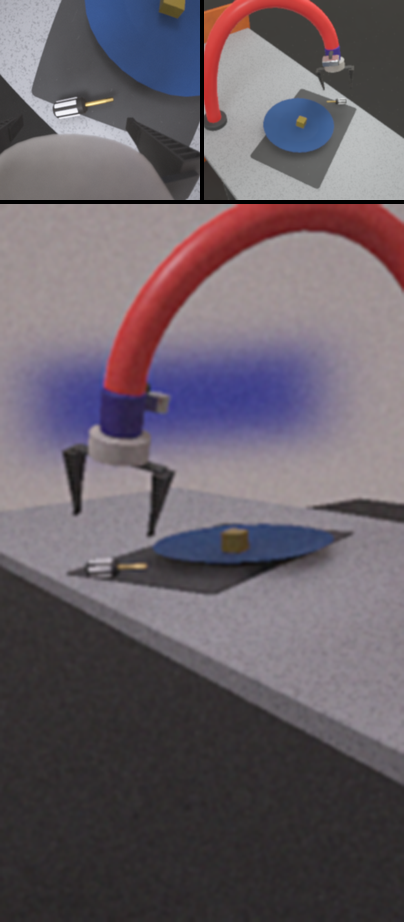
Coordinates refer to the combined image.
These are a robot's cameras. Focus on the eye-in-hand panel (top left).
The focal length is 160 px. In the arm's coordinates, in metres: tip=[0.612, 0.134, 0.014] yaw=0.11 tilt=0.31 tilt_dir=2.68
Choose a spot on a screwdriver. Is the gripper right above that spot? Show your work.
Screwdriver: at (75, 106)
Where the gripper would land: (88, 111)
Offset right in the picture ≈ -0.014 m
Offset up in the picture ≈ 0.009 m
Picture right, in the arm's axes = (cos(yaw), sin(yaw)) = (cos(0.11), sin(0.11)) = (0.994, 0.110)
Picture up, in the arm's axes = (-sin(yaw), cos(yaw)) = (-0.110, 0.994)
Move = offset right · picture right + offset up · picture up = -0.014 · (0.994, 0.110) + 0.009 · (-0.110, 0.994) = (-0.015, 0.007) m
Goal = tip + move = (0.612, 0.134) + (-0.015, 0.007) = (0.597, 0.141) m
Distance to move = √((-0.015)² + 0.007²) = 0.017 m
Lined up (within 0.02 m)? 0.017 < 0.02, so yes
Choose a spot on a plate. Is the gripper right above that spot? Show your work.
Plate: at (162, 38)
Where the gripper would land: (88, 111)
Offset right in the picture ≈ 0.100 m
Offset up in the picture ≈ 0.105 m
Picture right, in the arm's axes = (cos(yaw), sin(yaw)) = (cos(0.11), sin(0.11)) = (0.994, 0.110)
Picture up, in the arm's axes = (-sin(yaw), cos(yaw)) = (-0.110, 0.994)
Move = offset right · picture right + offset up · picture up = 0.100 · (0.994, 0.110) + 0.105 · (-0.110, 0.994) = (0.088, 0.115) m
Goal = tip + move = (0.612, 0.134) + (0.088, 0.115) = (0.700, 0.249) m
Distance to move = √(0.088² + 0.115²) = 0.145 m
Lined up (within 0.02 m)? 0.145 ≥ 0.02, so no
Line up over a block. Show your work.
Block: at (172, 2)
Where the gripper would land: (88, 111)
Offset right in the picture ≈ 0.111 m
Offset up in the picture ≈ 0.147 m
Picture right, in the arm's axes = (cos(yaw), sin(yaw)) = (cos(0.11), sin(0.11)) = (0.994, 0.110)
Picture up, in the arm's axes = (-sin(yaw), cos(yaw)) = (-0.110, 0.994)
Move = offset right · picture right + offset up · picture up = 0.111 · (0.994, 0.110) + 0.147 · (-0.110, 0.994) = (0.094, 0.158) m
Goal = tip + move = (0.612, 0.134) + (0.094, 0.158) = (0.706, 0.292) m
Distance to move = √(0.094² + 0.158²) = 0.184 m
Lined up before moving (within 0.02 m)? 0.184 ≥ 0.02, so no
